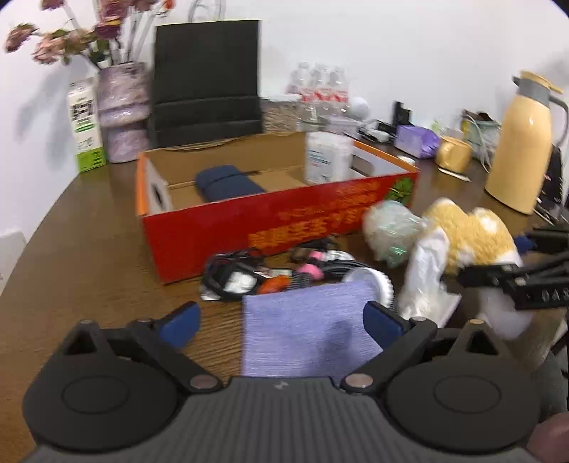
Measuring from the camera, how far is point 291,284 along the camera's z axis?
216mm

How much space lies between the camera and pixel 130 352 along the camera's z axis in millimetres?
80

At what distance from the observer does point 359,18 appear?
2.084 ft

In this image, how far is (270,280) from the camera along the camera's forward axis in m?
0.220

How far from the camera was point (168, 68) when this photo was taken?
48.3cm

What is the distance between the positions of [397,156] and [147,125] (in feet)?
2.065

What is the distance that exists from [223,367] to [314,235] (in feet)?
0.542

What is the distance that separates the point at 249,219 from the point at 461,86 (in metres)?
1.344

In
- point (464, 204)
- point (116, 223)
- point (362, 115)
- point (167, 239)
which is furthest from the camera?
point (362, 115)

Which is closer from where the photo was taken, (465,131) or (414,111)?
(465,131)

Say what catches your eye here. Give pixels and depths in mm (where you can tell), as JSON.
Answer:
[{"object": "round white lid", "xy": [373, 281], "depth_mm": 181}, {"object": "purple cloth", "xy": [313, 335]}, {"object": "crumpled white tissue", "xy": [426, 274], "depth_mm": 167}, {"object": "tall yellow flask", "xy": [522, 142]}]

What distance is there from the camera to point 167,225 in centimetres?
19.6

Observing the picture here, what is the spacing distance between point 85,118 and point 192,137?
294 mm

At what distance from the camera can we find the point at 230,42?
49.6 centimetres

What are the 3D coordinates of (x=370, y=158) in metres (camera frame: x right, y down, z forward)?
(0.139, -0.126, 0.392)

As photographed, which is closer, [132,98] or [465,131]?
[132,98]

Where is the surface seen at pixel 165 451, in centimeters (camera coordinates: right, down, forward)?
(-2.2, 3.9, 3.4)

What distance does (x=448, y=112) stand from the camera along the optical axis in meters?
0.968
